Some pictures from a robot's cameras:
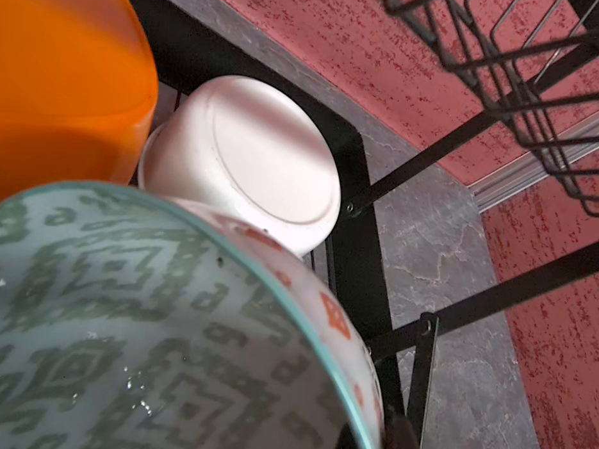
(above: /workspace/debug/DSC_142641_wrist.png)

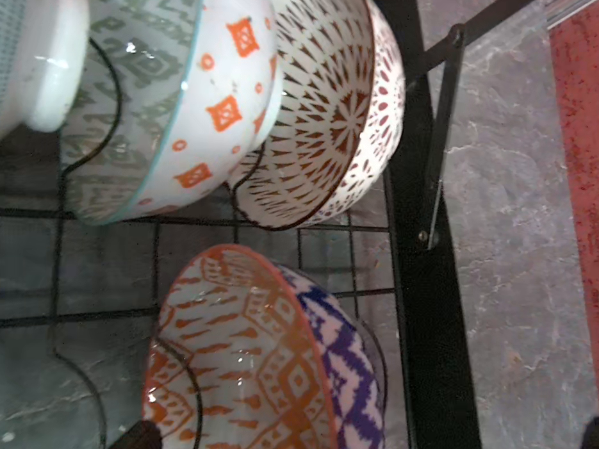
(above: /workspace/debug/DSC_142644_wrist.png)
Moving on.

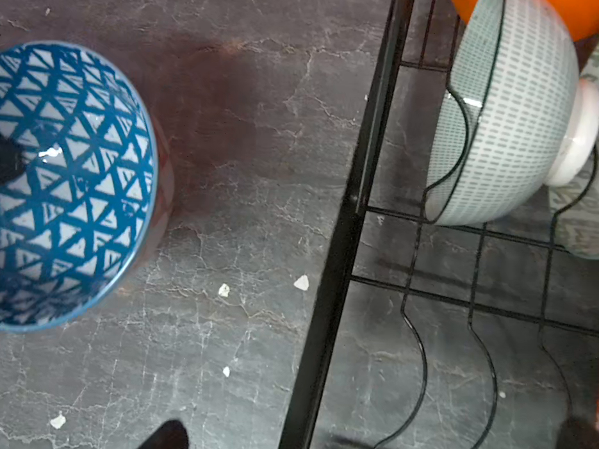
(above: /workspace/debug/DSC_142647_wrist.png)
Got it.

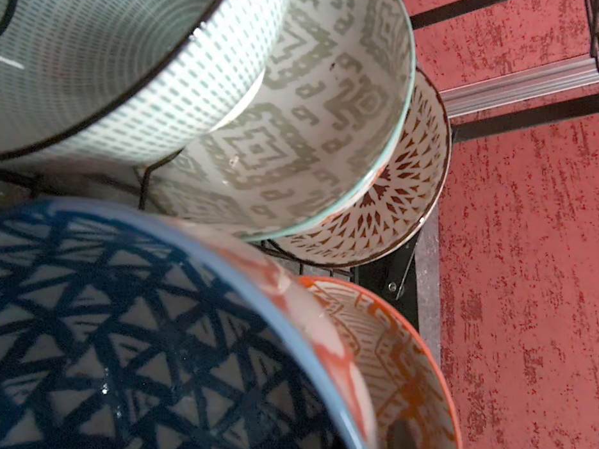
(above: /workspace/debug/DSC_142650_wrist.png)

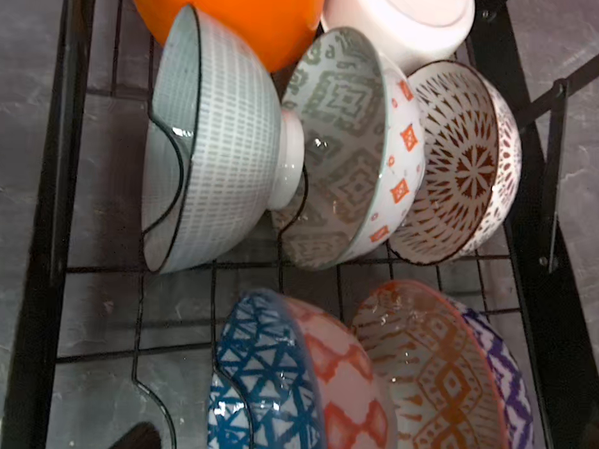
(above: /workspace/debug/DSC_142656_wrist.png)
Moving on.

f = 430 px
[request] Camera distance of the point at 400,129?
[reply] 176 mm
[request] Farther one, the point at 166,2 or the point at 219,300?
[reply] The point at 219,300
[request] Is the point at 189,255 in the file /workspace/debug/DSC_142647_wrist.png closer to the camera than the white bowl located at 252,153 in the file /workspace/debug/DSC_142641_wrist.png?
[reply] No
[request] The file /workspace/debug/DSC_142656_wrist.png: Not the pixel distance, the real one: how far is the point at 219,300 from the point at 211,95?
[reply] 132 mm
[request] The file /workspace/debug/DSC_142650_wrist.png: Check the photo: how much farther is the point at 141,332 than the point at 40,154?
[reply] 41 mm
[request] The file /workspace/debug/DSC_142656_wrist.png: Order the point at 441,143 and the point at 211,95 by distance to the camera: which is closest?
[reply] The point at 211,95
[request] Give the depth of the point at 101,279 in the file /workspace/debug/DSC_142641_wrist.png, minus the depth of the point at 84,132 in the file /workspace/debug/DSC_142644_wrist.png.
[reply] -70 mm
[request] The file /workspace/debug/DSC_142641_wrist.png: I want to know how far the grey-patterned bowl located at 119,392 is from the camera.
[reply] 149 mm
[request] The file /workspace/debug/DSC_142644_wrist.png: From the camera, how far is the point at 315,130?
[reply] 245 mm
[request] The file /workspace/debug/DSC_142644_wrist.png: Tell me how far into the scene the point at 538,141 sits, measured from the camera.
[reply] 445 mm
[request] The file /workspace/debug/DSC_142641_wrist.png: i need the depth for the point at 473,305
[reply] 222 mm
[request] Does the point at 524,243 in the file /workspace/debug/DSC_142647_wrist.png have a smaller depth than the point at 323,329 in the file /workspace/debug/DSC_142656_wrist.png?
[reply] No
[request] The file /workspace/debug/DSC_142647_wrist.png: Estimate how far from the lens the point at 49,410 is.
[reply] 285 mm
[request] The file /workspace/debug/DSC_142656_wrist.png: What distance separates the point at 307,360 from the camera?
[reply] 146 mm
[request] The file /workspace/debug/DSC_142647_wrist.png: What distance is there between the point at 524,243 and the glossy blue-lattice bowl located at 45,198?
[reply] 263 mm
